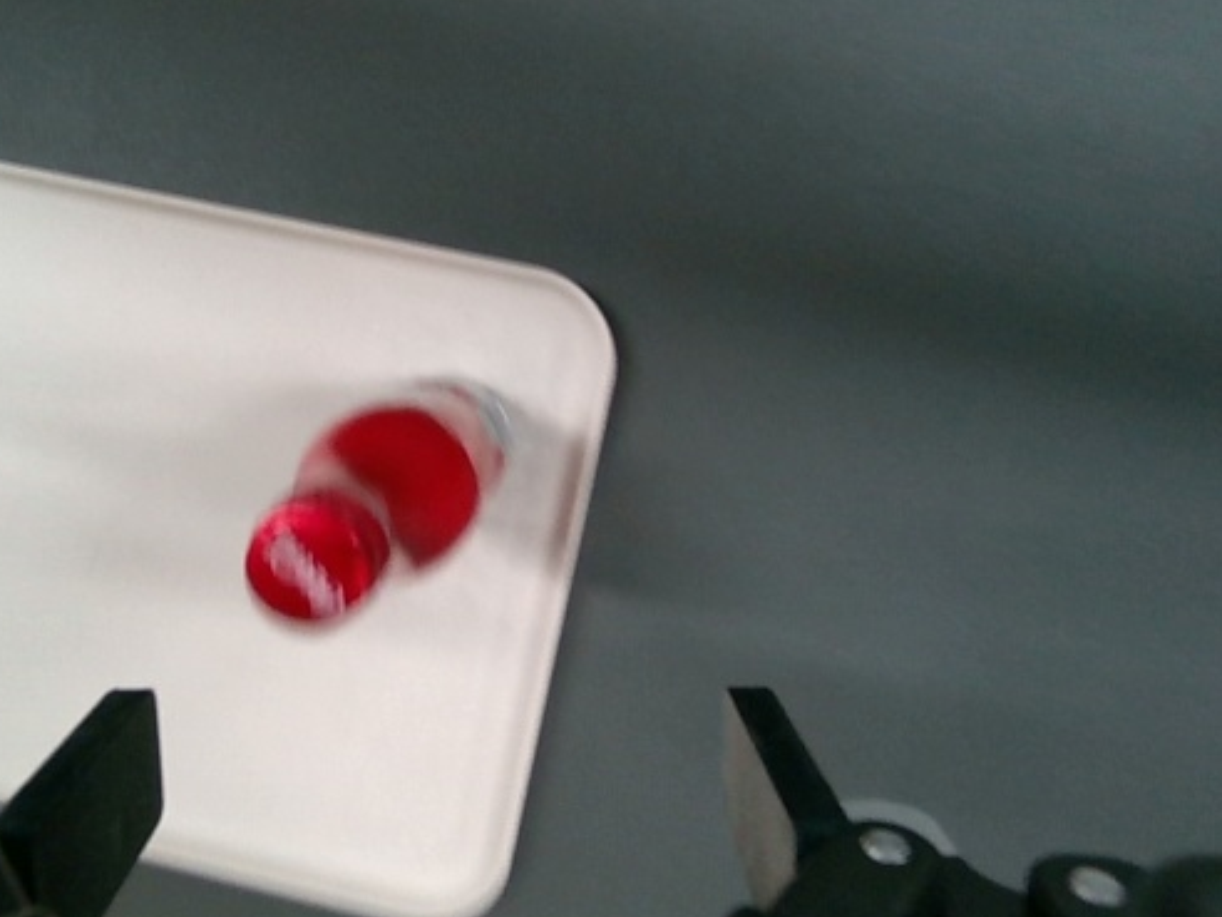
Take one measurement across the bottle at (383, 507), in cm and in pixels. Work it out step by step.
True span ≈ 5.0 cm
Edges: (335, 423), (418, 568)
Span in pixels = sqrt((418 - 335)^2 + (568 - 423)^2) = 167 px
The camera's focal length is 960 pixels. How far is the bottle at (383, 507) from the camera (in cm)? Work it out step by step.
Depth = focal length * true span / span in pixels = 960 * 5.0 / 167 = 28.7 cm
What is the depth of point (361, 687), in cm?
39.3
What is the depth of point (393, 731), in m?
0.393
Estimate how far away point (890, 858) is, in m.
0.092
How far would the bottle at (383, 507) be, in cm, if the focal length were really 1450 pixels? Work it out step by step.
Depth = focal length * true span / span in pixels = 1450 * 5.0 / 167 = 43.4 cm
